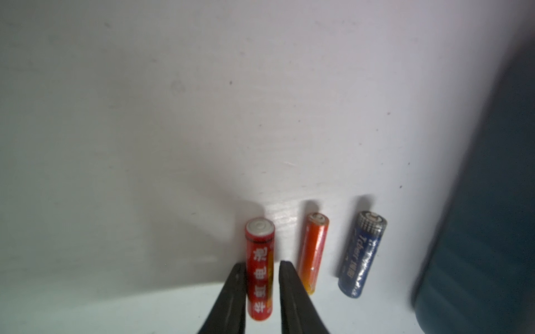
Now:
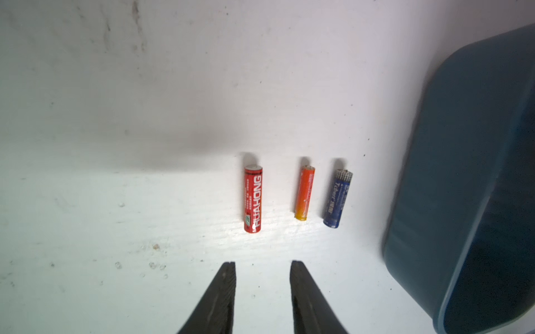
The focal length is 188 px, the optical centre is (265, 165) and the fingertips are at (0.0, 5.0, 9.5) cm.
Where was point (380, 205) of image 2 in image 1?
[416, 248]
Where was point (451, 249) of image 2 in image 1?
out of view
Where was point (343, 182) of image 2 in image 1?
[372, 236]
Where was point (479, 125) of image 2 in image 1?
out of view
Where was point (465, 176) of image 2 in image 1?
out of view
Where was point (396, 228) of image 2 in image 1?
[439, 281]
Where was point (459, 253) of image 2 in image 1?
out of view
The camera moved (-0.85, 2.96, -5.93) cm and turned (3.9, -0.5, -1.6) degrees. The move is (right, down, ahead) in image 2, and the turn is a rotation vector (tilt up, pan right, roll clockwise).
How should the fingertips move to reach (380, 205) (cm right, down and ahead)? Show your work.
Same point in image 1: (416, 248)
Lens distortion: small
Corrected for the turn = (416, 248) rotated by (-3.9, 0.5, 1.6) degrees = (421, 269)
Shift in y = 269 - 205 = 64 px
Pixels from centre = 269 - 165 = 104 px
Depth = (focal length × move down - pixels from centre × move ahead) / shift = (188 × 2.96 - 104 × (-5.93)) / 64 = (556.48 - (-616.72)) / 64 = 1173.2 / 64 = 18.3 cm
Right of the camera ≈ 11.3 cm
Down from the camera ≈ 3.7 cm
Offset = (right, down, depth) - fingertips = (11.3, 3.7, 18.3) - (0.0, 5.0, 9.5) = (11.3, -1.3, 8.8) cm
Would the fingertips close on that exact spot? no
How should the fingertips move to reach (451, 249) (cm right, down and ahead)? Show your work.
Same point in image 1: out of view, so can't triangulate
Depth ≈ 13.6 cm
Right of the camera ≈ 13.5 cm
Down from the camera ≈ 5.8 cm
Offset = (right, down, depth) - fingertips = (13.5, 5.8, 13.6) - (0.0, 5.0, 9.5) = (13.5, 0.8, 4.1) cm
Would the fingertips close on that exact spot? no
